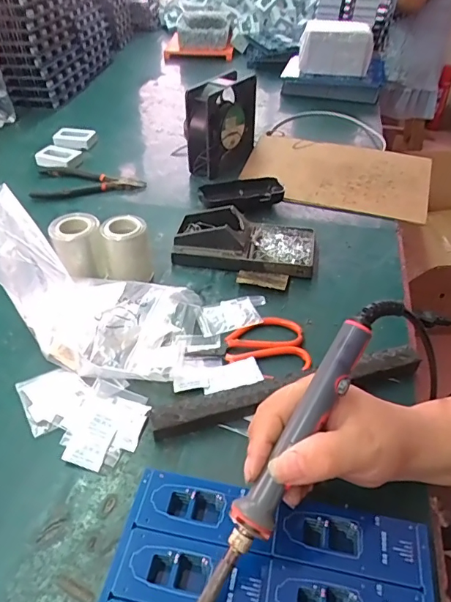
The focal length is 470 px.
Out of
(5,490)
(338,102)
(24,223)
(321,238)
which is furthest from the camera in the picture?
(338,102)

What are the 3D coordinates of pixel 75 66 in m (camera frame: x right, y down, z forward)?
(-0.307, -0.478, 0.963)

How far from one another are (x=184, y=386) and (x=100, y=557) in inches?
5.70

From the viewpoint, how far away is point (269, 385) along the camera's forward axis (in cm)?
39.5

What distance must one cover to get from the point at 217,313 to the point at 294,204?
0.236 meters

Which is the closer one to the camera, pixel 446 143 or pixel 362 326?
pixel 362 326

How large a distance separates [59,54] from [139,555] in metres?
0.929

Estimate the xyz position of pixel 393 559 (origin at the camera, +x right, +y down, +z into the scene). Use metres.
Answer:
(0.105, 0.162, 0.297)

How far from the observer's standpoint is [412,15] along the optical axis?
1.460m

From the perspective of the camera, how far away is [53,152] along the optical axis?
2.383 feet

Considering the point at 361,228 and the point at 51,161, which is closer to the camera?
the point at 361,228

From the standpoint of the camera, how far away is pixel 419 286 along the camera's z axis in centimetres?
134.4

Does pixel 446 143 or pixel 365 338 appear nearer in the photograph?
pixel 365 338

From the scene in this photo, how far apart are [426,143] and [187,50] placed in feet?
4.612

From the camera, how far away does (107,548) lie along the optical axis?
0.318 meters

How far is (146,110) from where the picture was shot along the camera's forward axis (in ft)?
2.993

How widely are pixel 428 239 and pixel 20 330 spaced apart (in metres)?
1.296

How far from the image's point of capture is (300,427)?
0.915ft

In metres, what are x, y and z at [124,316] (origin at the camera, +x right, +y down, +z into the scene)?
(-0.081, 0.013, 0.376)

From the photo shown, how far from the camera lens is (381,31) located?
1240 mm

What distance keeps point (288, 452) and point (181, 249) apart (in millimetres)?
322

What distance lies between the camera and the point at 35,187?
0.661 m

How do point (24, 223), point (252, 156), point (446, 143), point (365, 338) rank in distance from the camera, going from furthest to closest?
point (446, 143) → point (252, 156) → point (24, 223) → point (365, 338)
